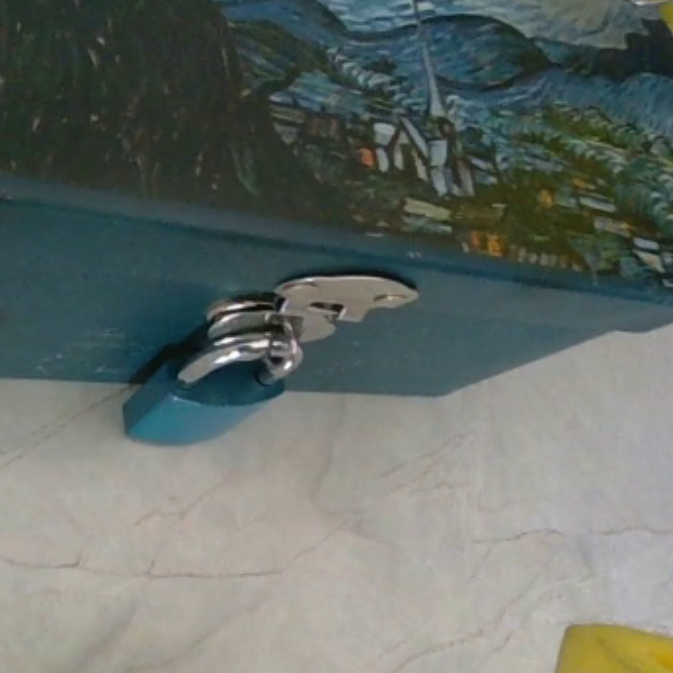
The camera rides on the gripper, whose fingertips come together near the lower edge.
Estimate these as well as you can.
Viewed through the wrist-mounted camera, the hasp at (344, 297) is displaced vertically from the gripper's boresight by 34 mm up.
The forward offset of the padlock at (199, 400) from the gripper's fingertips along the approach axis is 54 mm.
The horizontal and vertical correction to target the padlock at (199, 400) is 8 mm to the left and 9 mm up.
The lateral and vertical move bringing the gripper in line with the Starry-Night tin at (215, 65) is 4 mm to the left and 66 mm up.
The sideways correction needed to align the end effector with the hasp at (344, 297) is 14 mm to the right.
